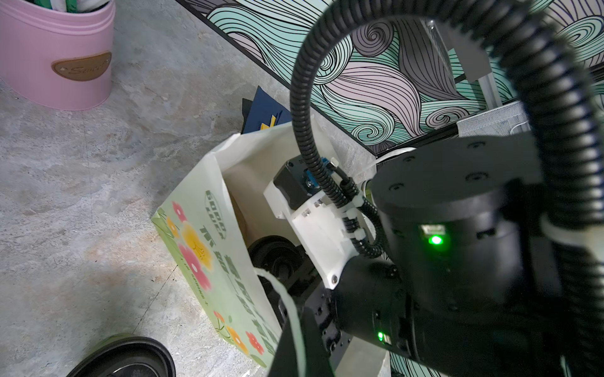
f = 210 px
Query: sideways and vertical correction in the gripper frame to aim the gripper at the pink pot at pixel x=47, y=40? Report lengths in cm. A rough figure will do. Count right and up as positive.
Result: (-23, 12)
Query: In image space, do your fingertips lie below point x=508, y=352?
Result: no
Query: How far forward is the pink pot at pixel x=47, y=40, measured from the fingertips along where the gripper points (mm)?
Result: 173
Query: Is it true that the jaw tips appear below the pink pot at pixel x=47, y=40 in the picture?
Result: yes
